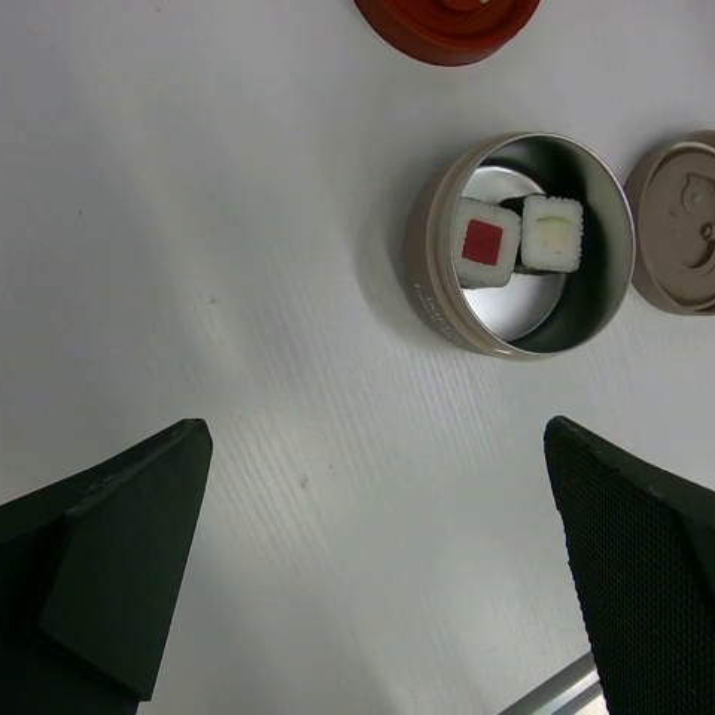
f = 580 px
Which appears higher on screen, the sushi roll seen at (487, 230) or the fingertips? the sushi roll seen at (487, 230)
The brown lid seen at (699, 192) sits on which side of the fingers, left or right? right
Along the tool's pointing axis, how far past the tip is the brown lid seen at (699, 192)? 24.6 centimetres
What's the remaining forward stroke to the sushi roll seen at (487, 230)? 16.1 centimetres
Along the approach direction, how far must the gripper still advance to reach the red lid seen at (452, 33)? 24.4 centimetres
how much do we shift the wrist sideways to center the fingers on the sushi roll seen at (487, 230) right 5.9 centimetres
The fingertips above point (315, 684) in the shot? yes
